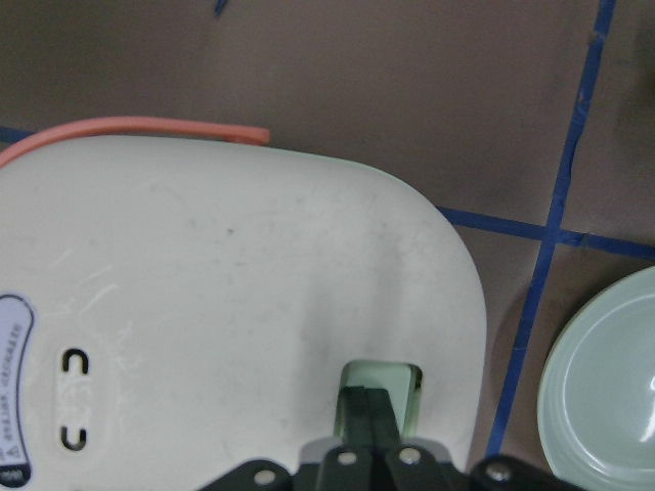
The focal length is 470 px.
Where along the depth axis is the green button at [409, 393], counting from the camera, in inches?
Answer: 5.9 in
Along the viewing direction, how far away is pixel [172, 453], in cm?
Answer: 14.8 cm
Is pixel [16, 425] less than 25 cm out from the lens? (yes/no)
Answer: Yes
